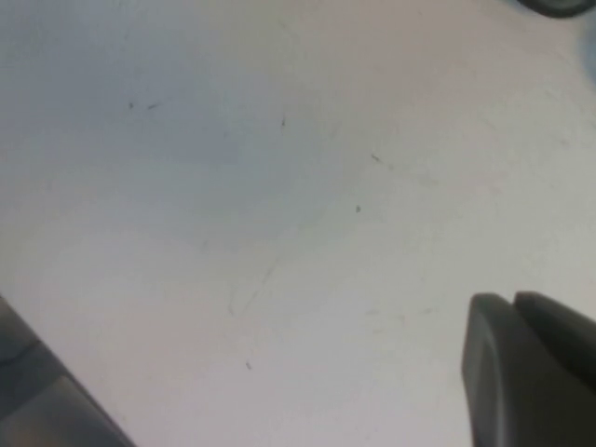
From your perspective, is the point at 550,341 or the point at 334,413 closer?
the point at 550,341

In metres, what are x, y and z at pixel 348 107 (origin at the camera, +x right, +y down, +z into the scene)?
(0.025, -0.062, 0.274)

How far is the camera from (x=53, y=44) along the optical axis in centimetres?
30.6

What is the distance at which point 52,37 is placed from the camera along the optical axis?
0.306 metres

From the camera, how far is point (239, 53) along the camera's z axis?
28.5 centimetres

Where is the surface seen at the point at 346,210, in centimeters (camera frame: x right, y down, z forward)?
(2.4, -1.2, 27.2)

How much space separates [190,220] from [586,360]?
22.4 centimetres

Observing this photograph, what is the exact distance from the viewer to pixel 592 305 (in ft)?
0.819

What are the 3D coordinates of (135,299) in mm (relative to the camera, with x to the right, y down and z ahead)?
(-84, 33, 295)

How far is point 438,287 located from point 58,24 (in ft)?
0.791

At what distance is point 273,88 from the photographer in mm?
281

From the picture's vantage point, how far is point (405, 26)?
0.878 feet

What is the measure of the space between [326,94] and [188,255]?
0.349 feet

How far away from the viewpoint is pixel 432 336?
262mm

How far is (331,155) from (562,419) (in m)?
0.219

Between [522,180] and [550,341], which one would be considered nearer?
[550,341]

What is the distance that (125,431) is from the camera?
0.298 metres

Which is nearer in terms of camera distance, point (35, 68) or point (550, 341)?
point (550, 341)

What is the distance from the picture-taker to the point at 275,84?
280mm

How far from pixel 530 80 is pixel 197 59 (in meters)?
0.160

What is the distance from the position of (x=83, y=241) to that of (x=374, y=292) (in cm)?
15.5
